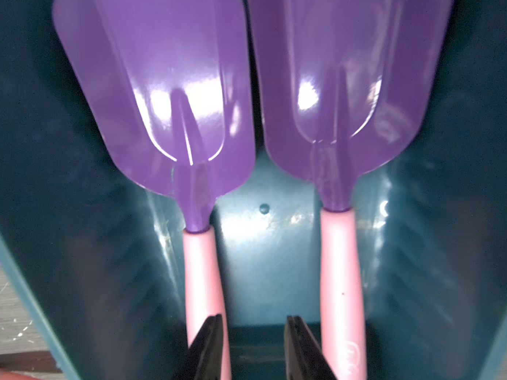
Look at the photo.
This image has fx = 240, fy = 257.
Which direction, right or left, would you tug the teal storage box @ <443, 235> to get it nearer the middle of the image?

left

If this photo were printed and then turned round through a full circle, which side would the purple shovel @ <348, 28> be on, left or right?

right

